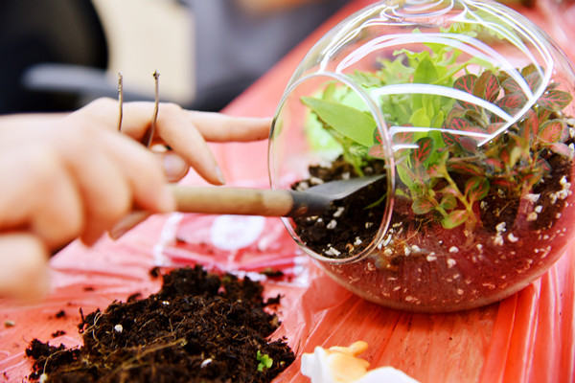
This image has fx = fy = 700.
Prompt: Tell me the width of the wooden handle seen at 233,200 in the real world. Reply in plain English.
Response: 1.5 cm, roughly.

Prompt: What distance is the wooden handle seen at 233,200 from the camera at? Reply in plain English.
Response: It's about 39.1 cm away.

